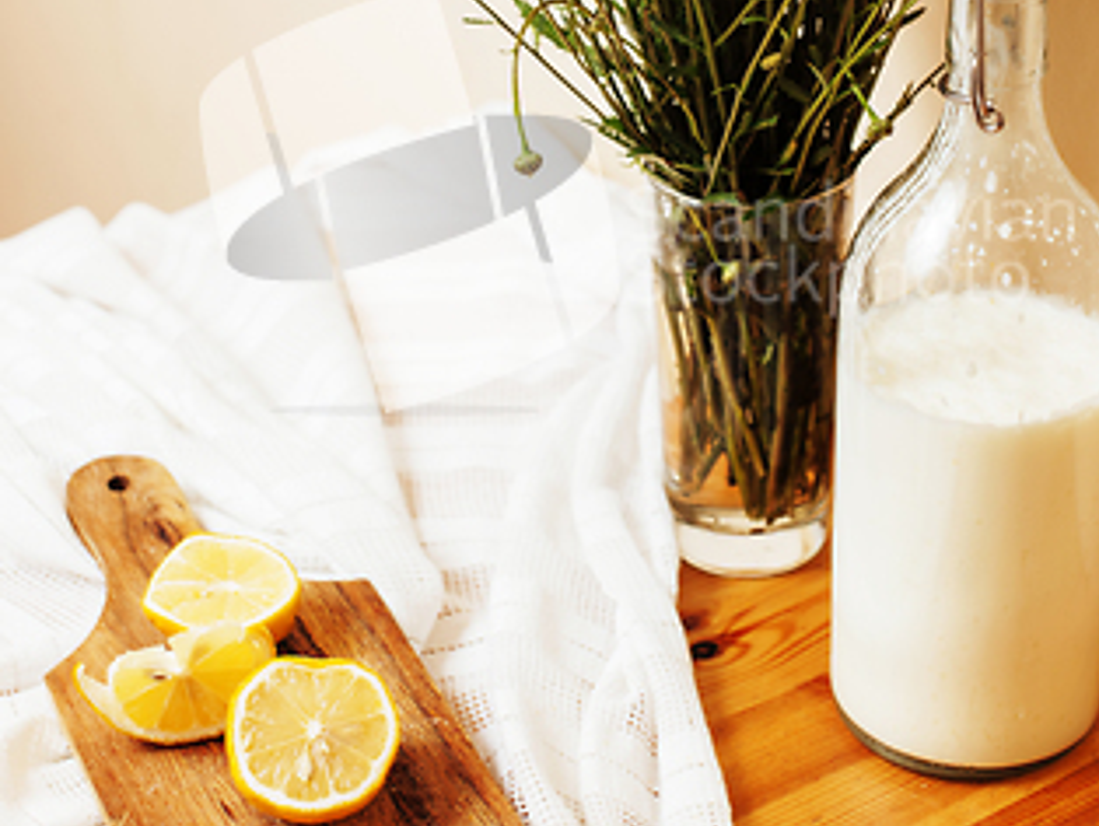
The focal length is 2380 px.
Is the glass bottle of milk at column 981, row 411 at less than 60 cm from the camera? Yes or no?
no
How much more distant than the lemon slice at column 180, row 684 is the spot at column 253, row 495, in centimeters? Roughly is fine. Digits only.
15
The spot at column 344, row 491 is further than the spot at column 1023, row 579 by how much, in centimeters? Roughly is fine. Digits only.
19
